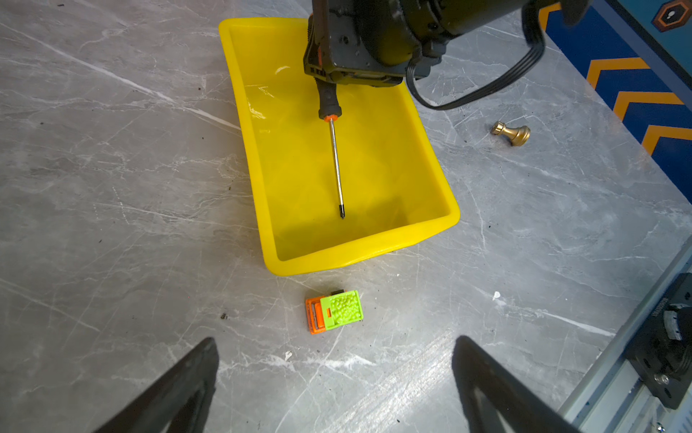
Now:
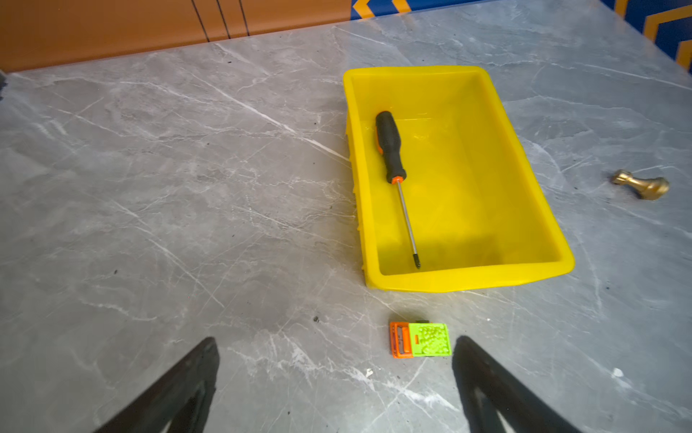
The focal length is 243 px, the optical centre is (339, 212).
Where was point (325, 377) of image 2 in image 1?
[240, 374]
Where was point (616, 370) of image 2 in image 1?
[496, 293]
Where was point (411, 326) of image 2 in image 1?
[323, 300]
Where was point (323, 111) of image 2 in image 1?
[209, 73]
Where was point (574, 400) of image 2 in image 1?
[467, 326]
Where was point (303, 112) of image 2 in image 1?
[181, 75]
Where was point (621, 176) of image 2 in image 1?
[498, 127]
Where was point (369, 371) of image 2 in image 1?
[288, 354]
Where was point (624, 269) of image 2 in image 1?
[500, 208]
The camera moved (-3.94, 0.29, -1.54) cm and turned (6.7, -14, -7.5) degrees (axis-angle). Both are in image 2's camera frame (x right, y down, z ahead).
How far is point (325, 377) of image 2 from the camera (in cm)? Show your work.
Same point in image 1: (240, 374)
Lens distortion: small, but non-square pixels can throw off triangulation
Depth: about 23.0 cm
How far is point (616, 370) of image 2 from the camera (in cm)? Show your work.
Same point in image 1: (496, 293)
Lens distortion: small, but non-square pixels can throw off triangulation
Depth: about 24.2 cm
